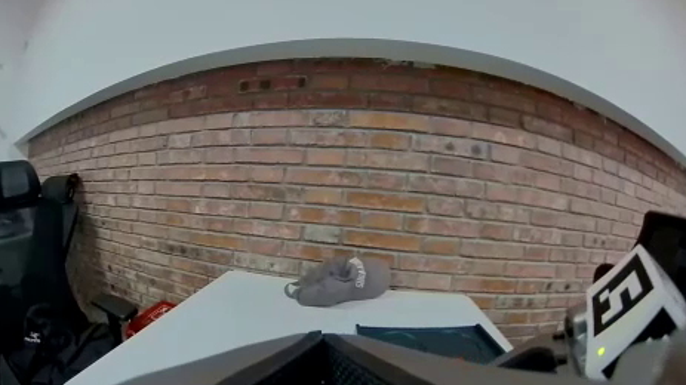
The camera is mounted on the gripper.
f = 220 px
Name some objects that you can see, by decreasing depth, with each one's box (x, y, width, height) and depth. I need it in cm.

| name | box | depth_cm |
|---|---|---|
| red object | [124, 301, 52, 38] | 71.9 |
| gray baseball cap | [284, 256, 106, 51] | 54.3 |

